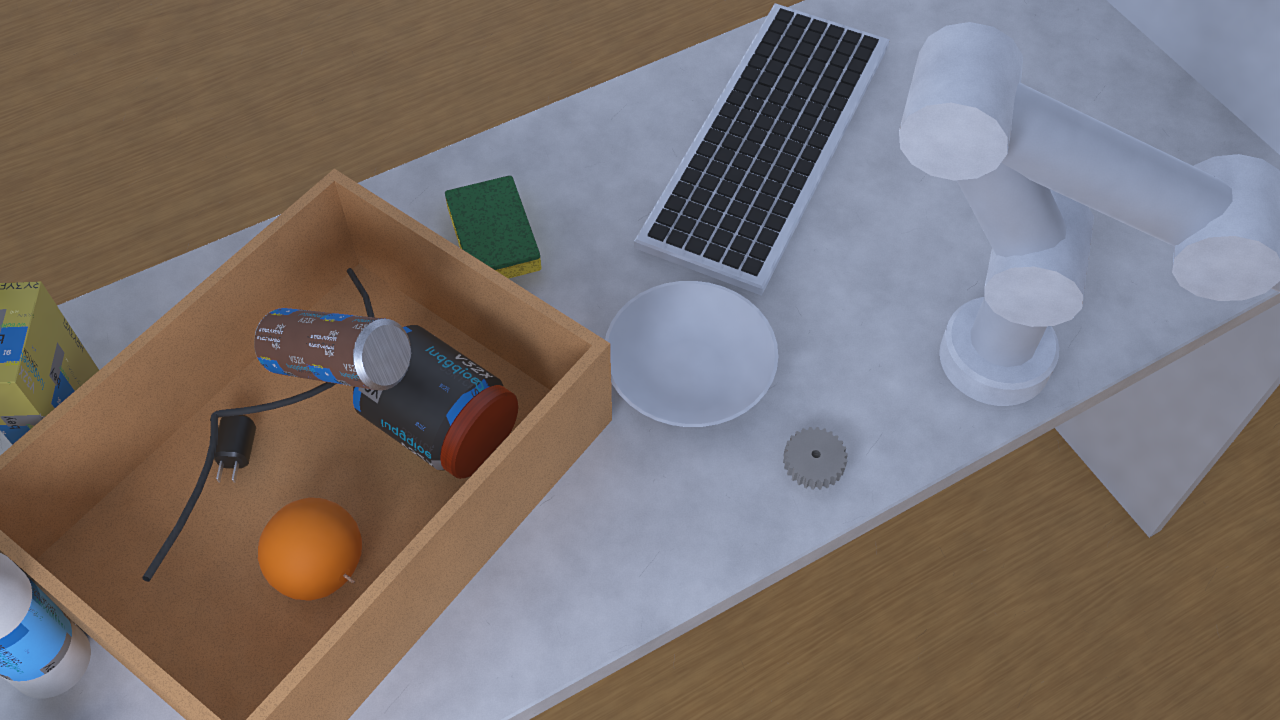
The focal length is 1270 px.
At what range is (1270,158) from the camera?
1.269 meters

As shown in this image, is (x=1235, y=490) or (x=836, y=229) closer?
(x=836, y=229)

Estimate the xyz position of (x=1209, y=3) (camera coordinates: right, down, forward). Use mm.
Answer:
(567, -355, 1269)

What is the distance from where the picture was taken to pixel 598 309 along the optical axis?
3.822 ft

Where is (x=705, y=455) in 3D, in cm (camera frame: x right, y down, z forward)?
(5.6, 8.1, 108.3)

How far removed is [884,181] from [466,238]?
0.412 m

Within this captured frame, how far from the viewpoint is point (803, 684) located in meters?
1.640

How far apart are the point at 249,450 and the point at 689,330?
1.292 feet

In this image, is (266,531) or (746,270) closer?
(266,531)

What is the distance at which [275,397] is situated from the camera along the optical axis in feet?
3.638

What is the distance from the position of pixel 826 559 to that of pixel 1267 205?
3.011 feet

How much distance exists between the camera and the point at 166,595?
1009mm

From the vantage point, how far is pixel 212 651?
3.230ft

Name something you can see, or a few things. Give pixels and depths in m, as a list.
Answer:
- jar (442,407): 0.980 m
- keyboard (763,149): 1.249 m

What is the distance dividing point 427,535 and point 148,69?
162.7 cm

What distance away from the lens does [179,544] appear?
3.389ft

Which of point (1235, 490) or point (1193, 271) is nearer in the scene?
point (1193, 271)

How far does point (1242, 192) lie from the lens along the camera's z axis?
929 mm
